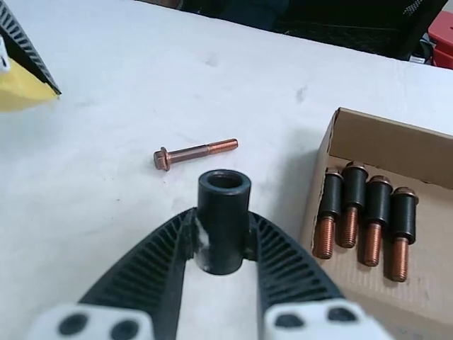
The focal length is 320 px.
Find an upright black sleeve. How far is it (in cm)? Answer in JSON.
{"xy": [224, 205], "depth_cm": 11.6}
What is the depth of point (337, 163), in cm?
27.8
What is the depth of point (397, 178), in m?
0.273
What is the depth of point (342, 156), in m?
0.280
